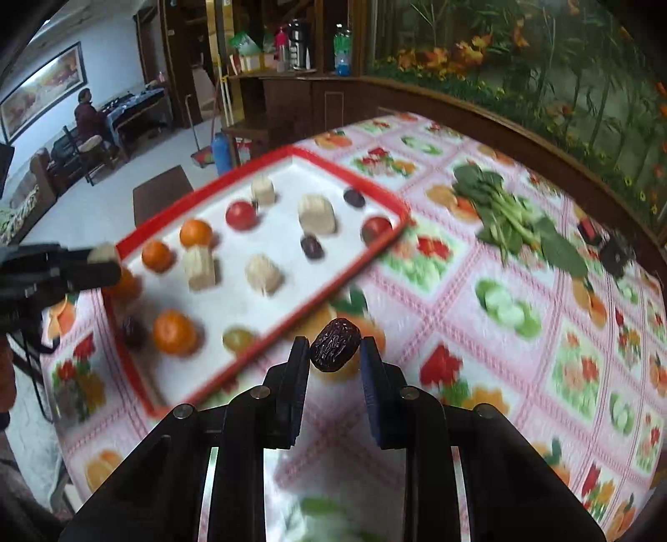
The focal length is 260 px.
nearer to lens (the tray @ <165, 381> / the fruit-print cloth @ <466, 335>) ... the tray
nearer to lens (the red tomato @ <241, 215> / the dark date @ <337, 343>) ... the dark date
the dark date @ <337, 343> actual length ... 3 cm
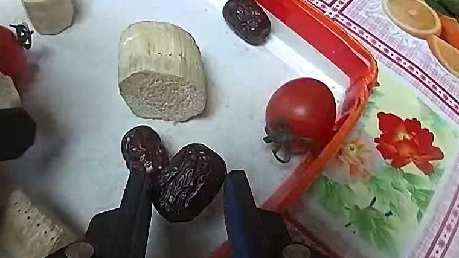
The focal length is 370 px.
nearer to lens (the red tomato @ <301, 110> / the dark date @ <194, 175>) ... the dark date
